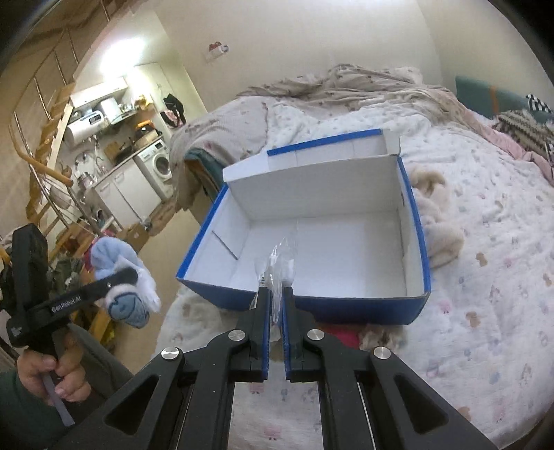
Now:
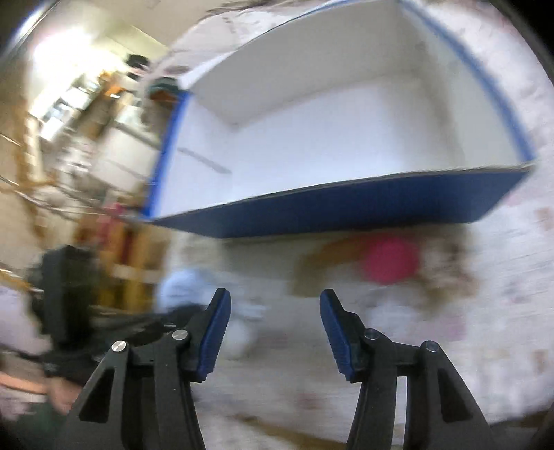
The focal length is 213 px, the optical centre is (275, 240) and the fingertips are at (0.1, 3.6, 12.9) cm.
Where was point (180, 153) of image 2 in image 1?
[211, 235]
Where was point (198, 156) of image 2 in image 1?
[221, 240]
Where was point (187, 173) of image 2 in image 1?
[212, 252]
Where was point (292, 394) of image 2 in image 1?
[260, 426]
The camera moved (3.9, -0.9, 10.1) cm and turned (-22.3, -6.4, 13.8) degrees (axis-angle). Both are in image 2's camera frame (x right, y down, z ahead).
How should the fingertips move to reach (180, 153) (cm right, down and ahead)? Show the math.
In image 1: (211, 235)
Lens distortion: too large to triangulate
Depth ≈ 25.1 cm
Right of the camera ≈ -12.9 cm
Down from the camera ≈ -11.7 cm
From the fingertips = (right, down, depth) - fingertips = (-12.9, -11.7, 25.1) - (0.1, 3.6, 12.9) = (-13.0, -15.3, 12.2) cm
Between the fingers? no
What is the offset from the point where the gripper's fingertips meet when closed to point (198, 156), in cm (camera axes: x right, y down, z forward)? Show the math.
In image 1: (221, 240)
Lens distortion: too large to triangulate
Depth ≈ 27.9 cm
Right of the camera ≈ -11.1 cm
Down from the camera ≈ -12.2 cm
From the fingertips = (right, down, depth) - fingertips = (-11.1, -12.2, 27.9) - (0.1, 3.6, 12.9) = (-11.2, -15.8, 15.0) cm
Between the fingers? no
